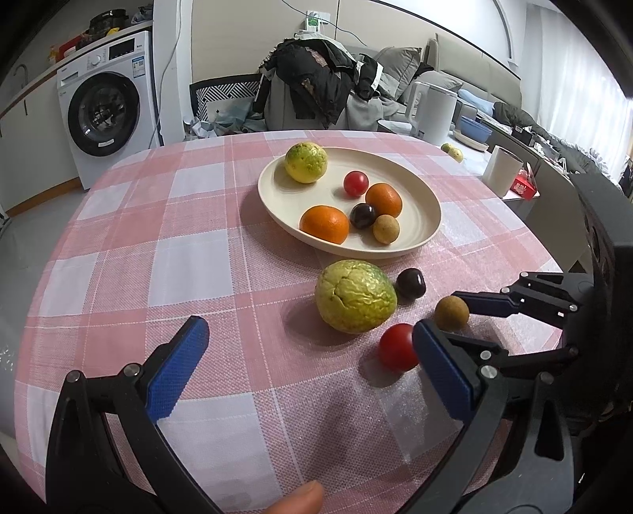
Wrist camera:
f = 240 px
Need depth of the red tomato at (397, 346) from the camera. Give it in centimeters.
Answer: 13.2 centimeters
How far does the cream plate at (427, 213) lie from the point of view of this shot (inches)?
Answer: 9.9 inches
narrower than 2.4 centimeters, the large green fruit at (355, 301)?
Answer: no
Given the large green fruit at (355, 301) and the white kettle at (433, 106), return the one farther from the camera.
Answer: the white kettle
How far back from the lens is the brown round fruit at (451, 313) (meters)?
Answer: 0.145 meters
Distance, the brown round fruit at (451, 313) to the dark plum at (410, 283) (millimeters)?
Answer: 41 millimeters
